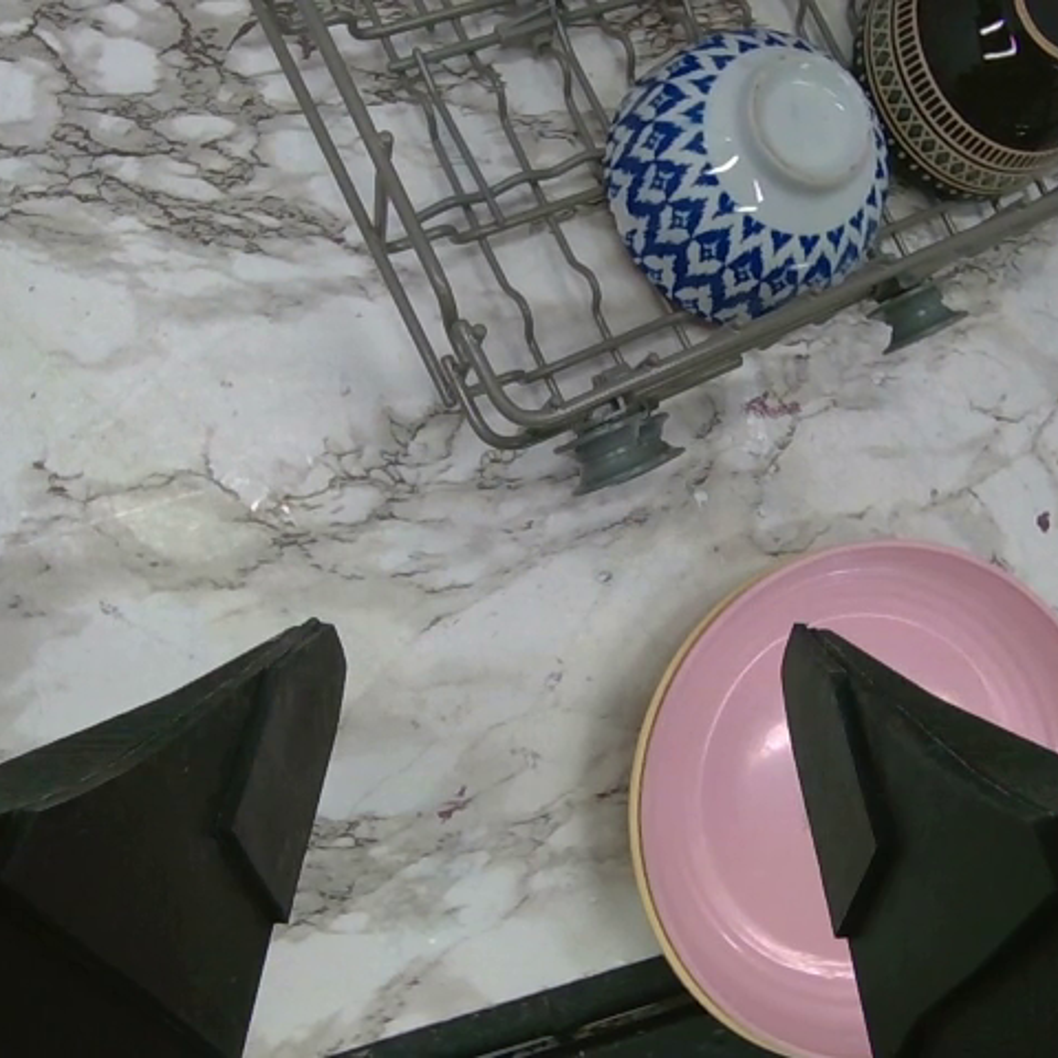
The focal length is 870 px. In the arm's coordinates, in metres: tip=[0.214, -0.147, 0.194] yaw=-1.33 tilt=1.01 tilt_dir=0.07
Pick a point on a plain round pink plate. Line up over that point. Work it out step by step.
Plain round pink plate: pixel (721, 847)
Where the gripper would land: (449, 641)
Error right in the picture ≈ 0.104 m
Error up in the picture ≈ -0.079 m
Picture right, in the arm's axes = (cos(yaw), sin(yaw)) = (cos(-1.33), sin(-1.33)) = (0.238, -0.971)
Picture up, in the arm's axes = (-sin(yaw), cos(yaw)) = (0.971, 0.238)
Move = error right × picture right + error up × picture up = 0.104 × (0.238, -0.971) + (-0.079) × (0.971, 0.238) = (-0.052, -0.120) m
New position = tip + move = (0.214, -0.147) + (-0.052, -0.120) = (0.162, -0.267) m
Distance to move = √((-0.052)² + (-0.120)²) = 0.131 m
Lined up before the move (within 0.02 m)? 0.131 ≥ 0.02, so no
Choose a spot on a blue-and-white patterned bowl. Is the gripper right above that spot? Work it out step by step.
Blue-and-white patterned bowl: pixel (748, 148)
Where the gripper would land: (449, 641)
Error right in the picture ≈ 0.090 m
Error up in the picture ≈ 0.169 m
Picture right, in the arm's axes = (cos(yaw), sin(yaw)) = (cos(-1.33), sin(-1.33)) = (0.238, -0.971)
Picture up, in the arm's axes = (-sin(yaw), cos(yaw)) = (0.971, 0.238)
Move = error right × picture right + error up × picture up = 0.090 × (0.238, -0.971) + 0.169 × (0.971, 0.238) = (0.186, -0.047) m
New position = tip + move = (0.214, -0.147) + (0.186, -0.047) = (0.400, -0.194) m
Distance to move = √(0.186² + (-0.047)²) = 0.192 m
Lined up (within 0.02 m)? 0.192 ≥ 0.02, so no
